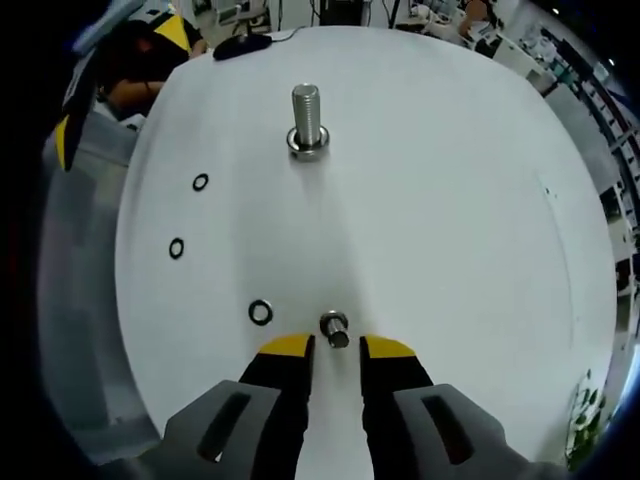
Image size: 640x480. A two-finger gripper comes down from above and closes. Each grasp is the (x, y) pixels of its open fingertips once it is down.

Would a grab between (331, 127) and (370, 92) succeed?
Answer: No

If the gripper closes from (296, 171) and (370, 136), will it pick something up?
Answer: No

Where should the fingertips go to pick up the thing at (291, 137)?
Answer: [[278, 144], [333, 102]]

